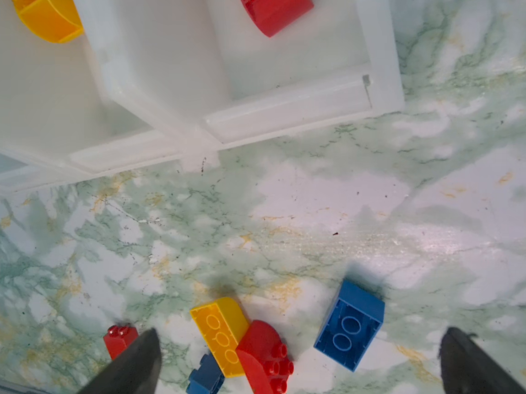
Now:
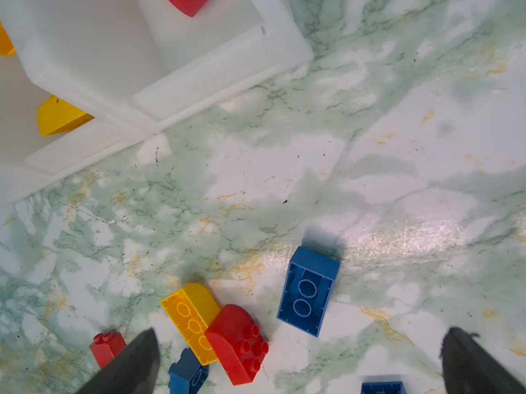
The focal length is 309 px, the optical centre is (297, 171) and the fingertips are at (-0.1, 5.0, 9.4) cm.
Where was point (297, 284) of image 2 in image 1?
[341, 319]
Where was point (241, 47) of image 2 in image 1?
[335, 89]
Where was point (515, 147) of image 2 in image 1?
out of view
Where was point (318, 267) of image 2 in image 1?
[365, 306]
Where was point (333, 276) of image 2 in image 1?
[380, 318]
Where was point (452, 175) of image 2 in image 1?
[518, 238]
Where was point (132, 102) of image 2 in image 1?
[204, 124]
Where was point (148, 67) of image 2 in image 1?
[215, 83]
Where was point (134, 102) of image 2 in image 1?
[206, 124]
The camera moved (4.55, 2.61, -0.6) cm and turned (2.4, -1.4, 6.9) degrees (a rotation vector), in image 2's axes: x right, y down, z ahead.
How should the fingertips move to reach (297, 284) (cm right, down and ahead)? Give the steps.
In image 1: (341, 319)
Lens distortion: small
Without the rotation = (341, 319) rotated by (-2.4, 1.4, -6.9) degrees = (368, 329)
Parallax in x = 368 - 297 = 71 px
Pixels from centre = 368 - 297 = 71 px
Depth = (focal length · move right - pixels from centre · move ahead) / parallax = (309 · 4.55 - 71 · (-0.6)) / 71 = (1405.95 - (-42.6)) / 71 = 1448.55 / 71 = 20.4 cm
Right of the camera ≈ 0.0 cm
Down from the camera ≈ 7.0 cm
Offset = (right, down, depth) - fingertips = (0.0, 7.0, 20.4) - (-0.1, 5.0, 9.4) = (0.1, 2.0, 11.0) cm
Would the fingertips close on that exact spot? no
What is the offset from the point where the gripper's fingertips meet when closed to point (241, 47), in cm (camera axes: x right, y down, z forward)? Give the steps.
In image 1: (335, 89)
Lens distortion: small
Without the rotation = (335, 89) rotated by (-2.4, 1.4, -6.9) degrees = (333, 98)
Parallax in x = 333 - 241 = 92 px
Pixels from centre = 333 - 297 = 36 px
Depth = (focal length · move right - pixels from centre · move ahead) / parallax = (309 · 4.55 - 36 · (-0.6)) / 92 = (1405.95 - (-21.6)) / 92 = 1427.55 / 92 = 15.5 cm
Right of the camera ≈ -2.9 cm
Down from the camera ≈ -5.9 cm
Offset = (right, down, depth) - fingertips = (-2.9, -5.9, 15.5) - (-0.1, 5.0, 9.4) = (-2.8, -10.9, 6.1) cm
Would the fingertips close on that exact spot? no
